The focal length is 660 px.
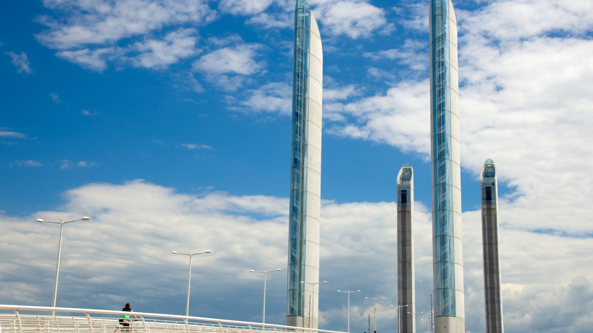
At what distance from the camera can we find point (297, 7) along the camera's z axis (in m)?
77.0

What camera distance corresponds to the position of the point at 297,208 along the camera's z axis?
228 ft

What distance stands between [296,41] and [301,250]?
2356cm

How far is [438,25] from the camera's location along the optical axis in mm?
77587

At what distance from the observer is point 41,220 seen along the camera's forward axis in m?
35.4

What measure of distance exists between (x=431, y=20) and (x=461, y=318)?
116ft

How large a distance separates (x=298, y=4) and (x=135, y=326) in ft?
201

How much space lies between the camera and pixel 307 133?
71.0 m

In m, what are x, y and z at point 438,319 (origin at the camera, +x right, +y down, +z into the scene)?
(15.40, 16.54, 70.94)

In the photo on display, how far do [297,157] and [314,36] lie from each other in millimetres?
14752

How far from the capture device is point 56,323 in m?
17.8

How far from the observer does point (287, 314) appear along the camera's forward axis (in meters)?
68.4

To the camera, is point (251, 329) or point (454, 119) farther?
point (454, 119)

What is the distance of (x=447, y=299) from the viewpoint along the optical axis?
70536 millimetres

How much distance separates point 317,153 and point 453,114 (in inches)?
668

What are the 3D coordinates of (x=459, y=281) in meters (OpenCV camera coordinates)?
(17.89, 12.65, 71.74)

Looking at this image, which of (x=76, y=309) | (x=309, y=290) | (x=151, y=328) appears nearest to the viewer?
(x=76, y=309)

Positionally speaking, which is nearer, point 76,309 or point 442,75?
point 76,309

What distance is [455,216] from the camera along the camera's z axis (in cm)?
7265

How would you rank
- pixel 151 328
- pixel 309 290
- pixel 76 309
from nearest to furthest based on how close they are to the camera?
pixel 76 309
pixel 151 328
pixel 309 290

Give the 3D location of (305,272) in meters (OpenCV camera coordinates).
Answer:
(0.95, 10.98, 68.42)

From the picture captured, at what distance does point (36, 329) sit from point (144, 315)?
14.6ft
